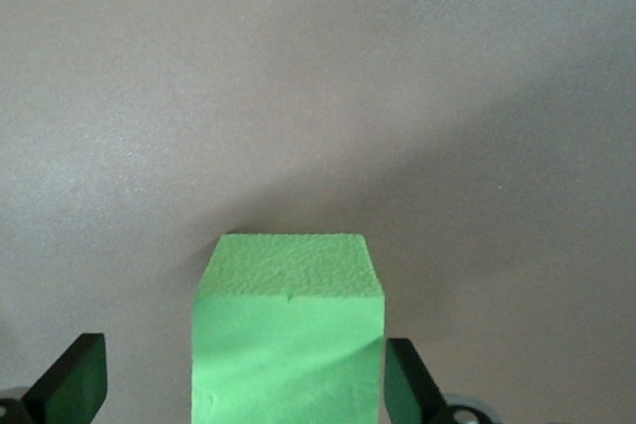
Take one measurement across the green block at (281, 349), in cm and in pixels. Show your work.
Actual span ≈ 5.9 cm
Edges: (193, 349), (381, 349)
Span in the image = 381 − 193 = 188 px
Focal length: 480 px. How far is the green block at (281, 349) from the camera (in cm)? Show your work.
Distance = focal length × actual span / span in the image = 480 × 5.9 / 188 = 15.1 cm
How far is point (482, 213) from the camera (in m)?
0.195
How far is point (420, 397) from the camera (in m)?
0.116
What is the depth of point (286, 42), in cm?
18.6
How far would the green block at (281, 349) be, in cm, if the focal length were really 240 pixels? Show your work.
Distance = focal length × actual span / span in the image = 240 × 5.9 / 188 = 7.5 cm
